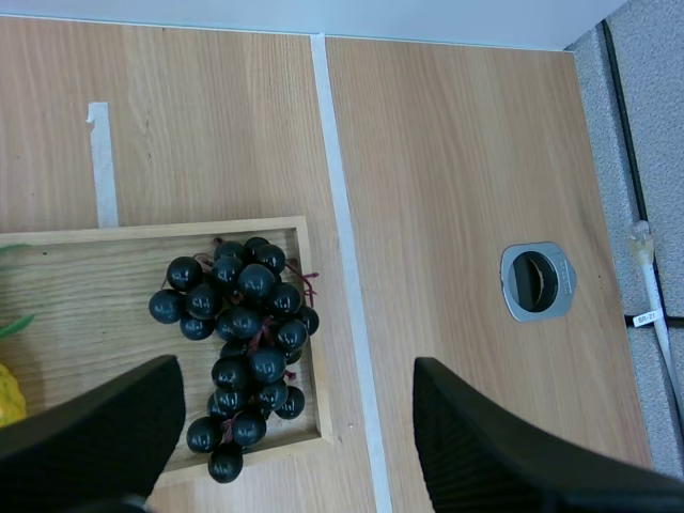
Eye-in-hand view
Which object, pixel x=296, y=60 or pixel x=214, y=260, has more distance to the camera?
pixel x=296, y=60
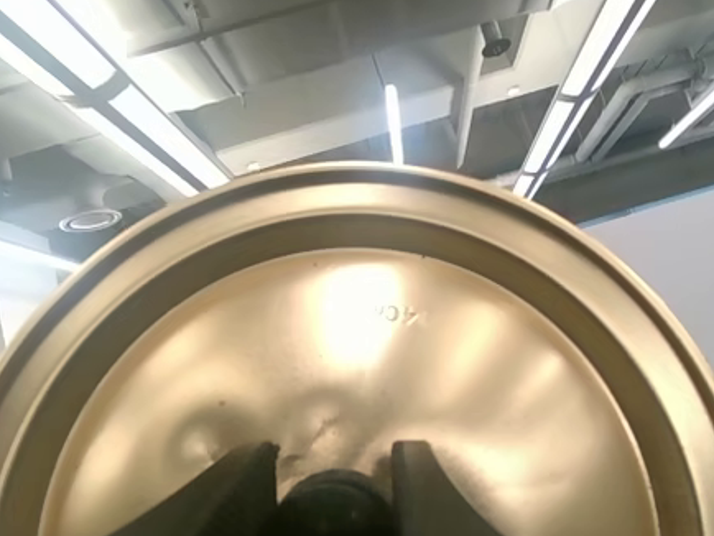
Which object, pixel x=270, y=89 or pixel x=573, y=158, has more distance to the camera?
pixel x=573, y=158
